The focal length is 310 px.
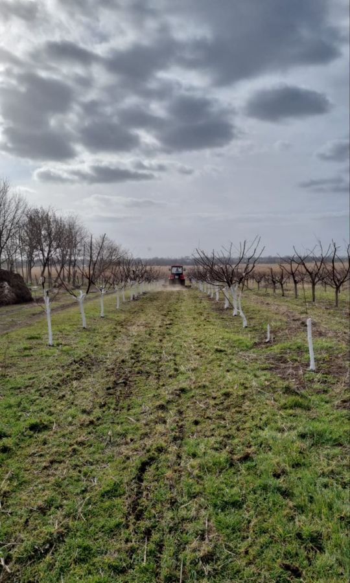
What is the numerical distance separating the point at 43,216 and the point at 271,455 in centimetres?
4485

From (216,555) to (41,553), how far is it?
6.00ft

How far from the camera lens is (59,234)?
134 ft

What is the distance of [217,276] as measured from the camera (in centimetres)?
1603

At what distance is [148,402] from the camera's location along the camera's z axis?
6.44 meters

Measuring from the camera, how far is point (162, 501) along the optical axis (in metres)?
3.86

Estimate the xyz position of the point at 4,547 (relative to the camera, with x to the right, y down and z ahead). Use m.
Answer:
(-1.82, 2.74, 3.32)

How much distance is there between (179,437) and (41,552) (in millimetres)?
2421

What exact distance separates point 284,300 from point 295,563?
22147 millimetres

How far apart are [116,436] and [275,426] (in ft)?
8.80

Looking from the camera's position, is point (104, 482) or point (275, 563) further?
point (104, 482)

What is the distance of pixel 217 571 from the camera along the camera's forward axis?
305 cm

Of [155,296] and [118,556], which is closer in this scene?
[118,556]

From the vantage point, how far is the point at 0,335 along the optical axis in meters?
12.2

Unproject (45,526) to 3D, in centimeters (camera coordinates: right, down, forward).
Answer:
(-148, 269, 354)

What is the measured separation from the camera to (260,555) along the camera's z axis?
3.19 meters

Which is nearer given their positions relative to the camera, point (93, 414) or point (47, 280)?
point (93, 414)

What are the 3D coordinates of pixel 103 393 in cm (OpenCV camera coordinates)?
(-159, 227, 690)

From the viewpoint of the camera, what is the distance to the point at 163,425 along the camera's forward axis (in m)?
5.49

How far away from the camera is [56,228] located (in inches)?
1679

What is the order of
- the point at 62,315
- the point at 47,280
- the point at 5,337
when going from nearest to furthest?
the point at 5,337, the point at 62,315, the point at 47,280

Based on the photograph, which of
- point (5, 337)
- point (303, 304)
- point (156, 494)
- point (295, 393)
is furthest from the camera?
point (303, 304)

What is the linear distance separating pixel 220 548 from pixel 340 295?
26421 millimetres
